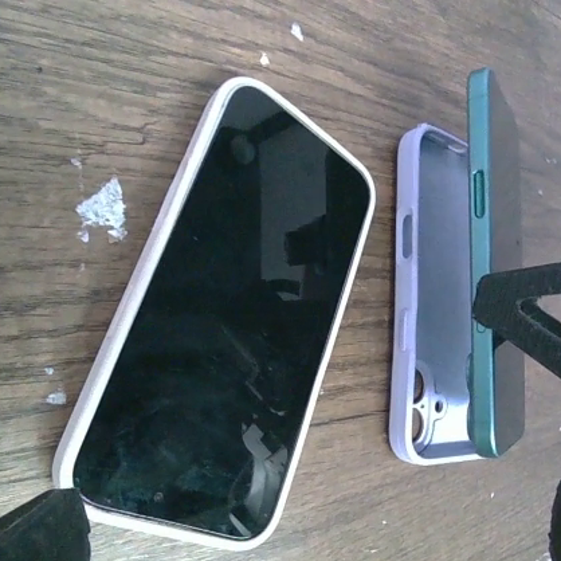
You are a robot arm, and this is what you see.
1. Looking through the camera, how would the green phone located at 493,265 have to move, left/right, up/down and forward/back, to end up at the white-cased phone located at 223,316? In cm, please.
left 9.3, then down 1.9, then back 1.7
2. For horizontal centring in the photo, must the lilac phone case located at 434,337 travel left or right?
left
